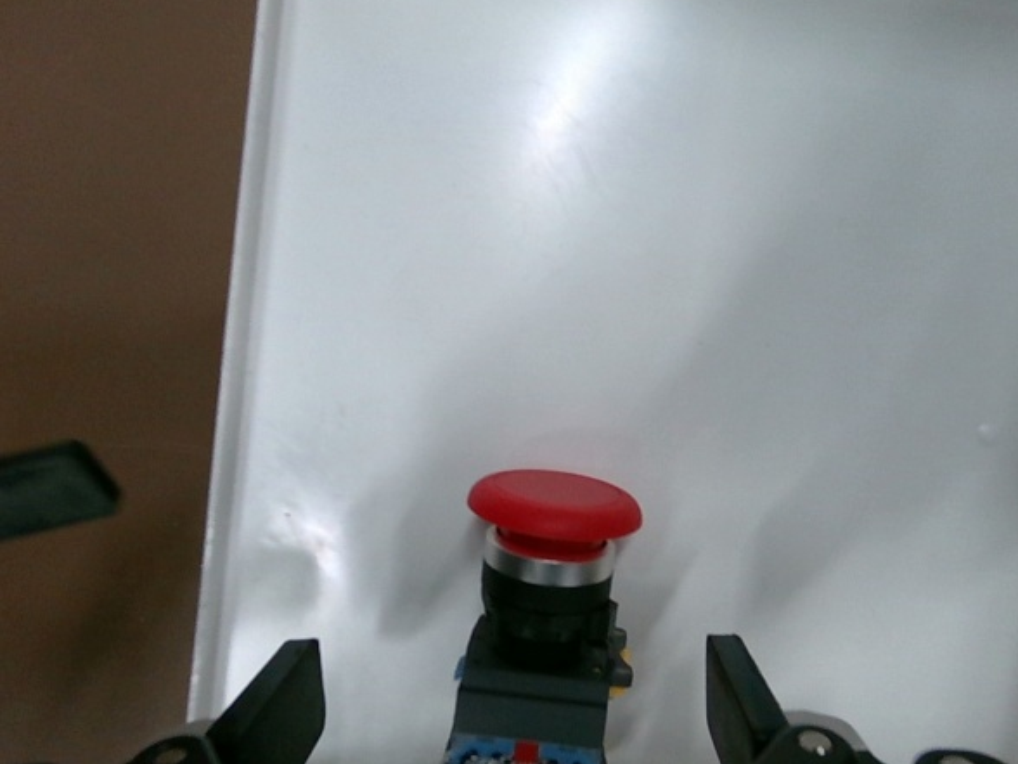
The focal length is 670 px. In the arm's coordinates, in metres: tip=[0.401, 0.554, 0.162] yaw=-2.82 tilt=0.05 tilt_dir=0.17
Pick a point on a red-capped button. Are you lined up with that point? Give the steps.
Red-capped button: at (556, 515)
Going straight down, the gripper lands at: (526, 593)
Gap right in the picture ≈ 0.009 m
Gap up in the picture ≈ 0.022 m
Picture right, in the arm's axes = (cos(yaw), sin(yaw)) = (cos(-2.82), sin(-2.82)) = (-0.949, -0.316)
Picture up, in the arm's axes = (-sin(yaw), cos(yaw)) = (0.316, -0.949)
Move = gap right * picture right + gap up * picture up = 0.009 * (-0.949, -0.316) + 0.022 * (0.316, -0.949) = (-0.002, -0.024) m
Goal = tip + move = (0.401, 0.554) + (-0.002, -0.024) = (0.399, 0.530) m
Distance to move = sqrt((-0.002)^2 + (-0.024)^2) = 0.024 m
Lined up (within 0.02 m)? 0.024 >= 0.02, so no
